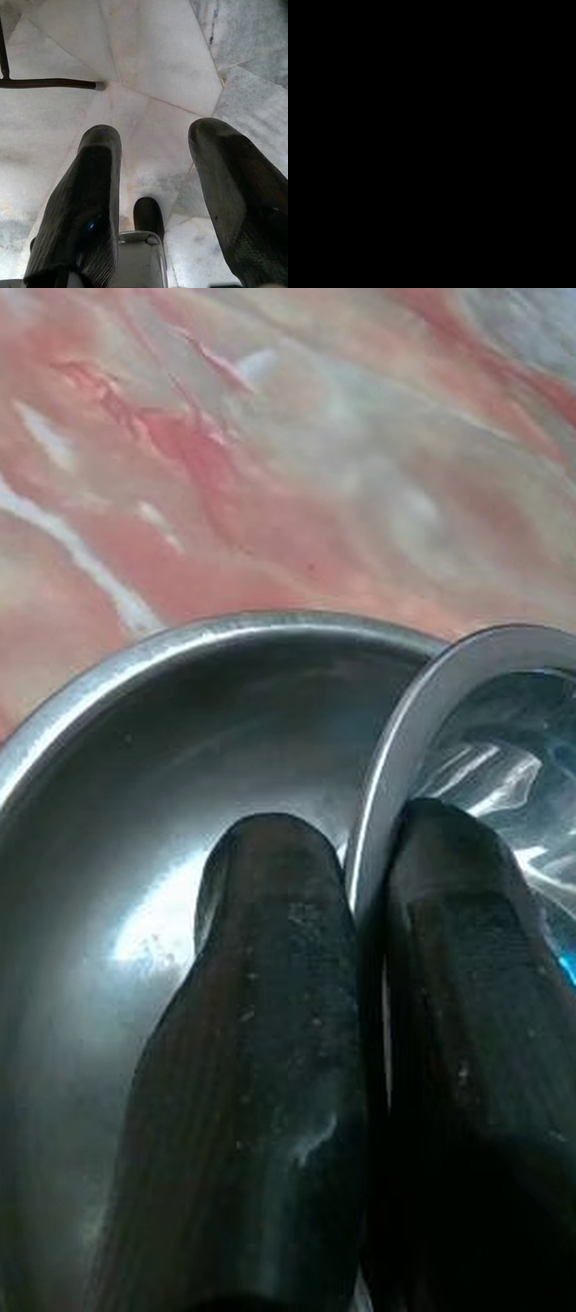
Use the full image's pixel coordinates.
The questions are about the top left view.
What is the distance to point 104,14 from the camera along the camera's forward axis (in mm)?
742

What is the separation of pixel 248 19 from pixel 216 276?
0.679m

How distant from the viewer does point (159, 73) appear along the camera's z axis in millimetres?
703

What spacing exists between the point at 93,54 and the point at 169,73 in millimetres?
229

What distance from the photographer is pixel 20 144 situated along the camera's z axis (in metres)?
0.706

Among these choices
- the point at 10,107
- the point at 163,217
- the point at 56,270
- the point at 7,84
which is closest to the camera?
the point at 56,270

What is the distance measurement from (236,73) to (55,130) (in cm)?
52.2

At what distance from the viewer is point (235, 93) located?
683 millimetres

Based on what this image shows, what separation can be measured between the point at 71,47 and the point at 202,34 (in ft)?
1.243

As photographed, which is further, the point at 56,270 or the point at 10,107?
the point at 10,107

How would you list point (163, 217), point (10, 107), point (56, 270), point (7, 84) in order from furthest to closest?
point (10, 107) > point (163, 217) > point (7, 84) > point (56, 270)

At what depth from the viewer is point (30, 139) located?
0.705m

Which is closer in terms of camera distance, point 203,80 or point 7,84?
point 7,84

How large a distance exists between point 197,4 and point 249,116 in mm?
351

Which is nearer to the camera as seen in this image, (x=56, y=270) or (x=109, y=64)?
(x=56, y=270)

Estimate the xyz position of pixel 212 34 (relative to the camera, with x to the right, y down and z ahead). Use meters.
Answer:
(0.189, -0.303, 0.708)

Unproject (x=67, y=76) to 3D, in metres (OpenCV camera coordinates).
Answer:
(-0.222, -0.196, 0.723)

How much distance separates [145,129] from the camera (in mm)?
685

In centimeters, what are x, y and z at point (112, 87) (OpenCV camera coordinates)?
(-9.0, -15.8, 70.8)

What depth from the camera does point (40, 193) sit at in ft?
2.241

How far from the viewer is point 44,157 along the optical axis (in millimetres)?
695

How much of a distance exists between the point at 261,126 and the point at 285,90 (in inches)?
4.48

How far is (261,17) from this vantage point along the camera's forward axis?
70.5 centimetres
